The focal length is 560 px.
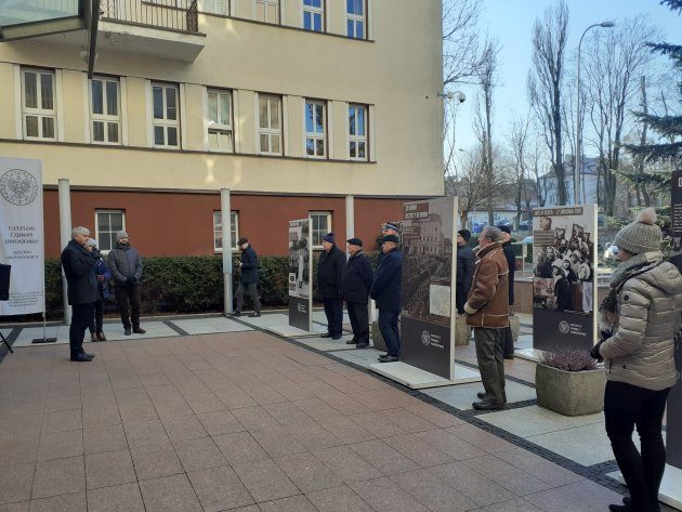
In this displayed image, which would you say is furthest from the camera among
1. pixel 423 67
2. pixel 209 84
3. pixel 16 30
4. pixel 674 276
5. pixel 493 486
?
pixel 423 67

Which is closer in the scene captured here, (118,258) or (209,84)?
(118,258)

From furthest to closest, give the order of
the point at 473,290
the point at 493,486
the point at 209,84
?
the point at 209,84 → the point at 473,290 → the point at 493,486

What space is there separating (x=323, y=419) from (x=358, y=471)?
1.27 meters

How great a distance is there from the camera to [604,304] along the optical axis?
357 cm

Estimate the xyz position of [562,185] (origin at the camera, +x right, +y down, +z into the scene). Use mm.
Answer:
(16054, -5103, 40719)

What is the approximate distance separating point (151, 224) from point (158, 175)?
4.61 ft

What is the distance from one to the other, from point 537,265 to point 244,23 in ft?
41.8

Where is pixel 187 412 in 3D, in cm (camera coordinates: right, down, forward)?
(-156, 160, 571)

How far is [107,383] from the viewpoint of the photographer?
6926 millimetres

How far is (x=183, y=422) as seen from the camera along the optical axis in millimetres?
5395

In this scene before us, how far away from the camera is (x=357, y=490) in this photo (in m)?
3.92

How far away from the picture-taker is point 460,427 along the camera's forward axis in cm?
525

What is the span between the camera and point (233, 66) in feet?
55.5

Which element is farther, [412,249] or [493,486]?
[412,249]

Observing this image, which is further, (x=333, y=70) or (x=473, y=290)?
(x=333, y=70)

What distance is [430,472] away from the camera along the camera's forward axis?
167 inches

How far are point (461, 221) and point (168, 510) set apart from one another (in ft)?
104

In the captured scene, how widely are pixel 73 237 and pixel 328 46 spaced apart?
12.4 meters

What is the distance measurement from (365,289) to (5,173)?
613cm

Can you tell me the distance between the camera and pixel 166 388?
22.0 feet

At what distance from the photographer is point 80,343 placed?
8.18 meters

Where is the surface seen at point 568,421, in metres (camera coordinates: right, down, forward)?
(2.19, 1.59, 5.39)
